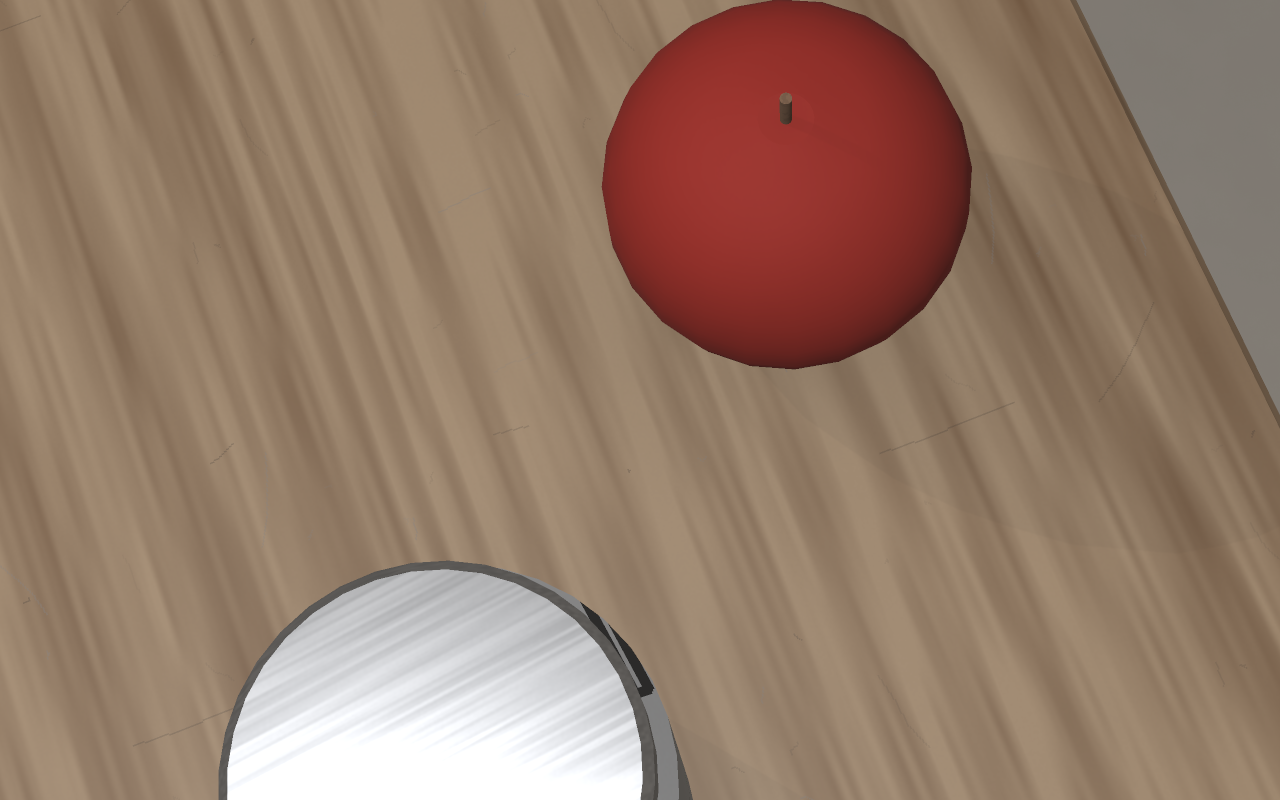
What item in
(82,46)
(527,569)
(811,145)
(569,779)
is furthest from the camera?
(82,46)

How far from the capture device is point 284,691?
40.7 centimetres

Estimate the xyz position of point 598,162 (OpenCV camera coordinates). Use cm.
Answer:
(-1.0, -5.6, 55.7)

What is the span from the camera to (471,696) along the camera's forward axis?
0.404 meters

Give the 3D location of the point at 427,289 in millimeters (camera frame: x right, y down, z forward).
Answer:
(-50, -26, 550)

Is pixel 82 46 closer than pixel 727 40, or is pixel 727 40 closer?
pixel 727 40

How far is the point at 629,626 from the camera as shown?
1.722ft

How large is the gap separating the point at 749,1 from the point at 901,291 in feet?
0.357

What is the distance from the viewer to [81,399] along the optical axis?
0.548 metres

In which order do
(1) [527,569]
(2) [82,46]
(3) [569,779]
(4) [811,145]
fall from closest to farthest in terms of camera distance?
(3) [569,779], (4) [811,145], (1) [527,569], (2) [82,46]

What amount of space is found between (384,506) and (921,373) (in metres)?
0.126

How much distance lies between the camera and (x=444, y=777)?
40.1 cm

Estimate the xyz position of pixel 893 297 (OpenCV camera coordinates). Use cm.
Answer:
(5.3, -2.1, 49.0)

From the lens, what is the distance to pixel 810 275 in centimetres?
48.0

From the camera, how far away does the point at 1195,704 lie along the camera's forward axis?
51.2cm

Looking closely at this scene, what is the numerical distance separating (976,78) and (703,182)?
107mm

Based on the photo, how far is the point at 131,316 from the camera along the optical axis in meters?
0.553

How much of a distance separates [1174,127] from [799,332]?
0.978 metres

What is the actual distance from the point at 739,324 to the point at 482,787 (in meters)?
0.131

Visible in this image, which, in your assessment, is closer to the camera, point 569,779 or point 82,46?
point 569,779

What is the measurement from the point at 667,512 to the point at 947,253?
0.290ft

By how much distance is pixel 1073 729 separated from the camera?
51.3 centimetres
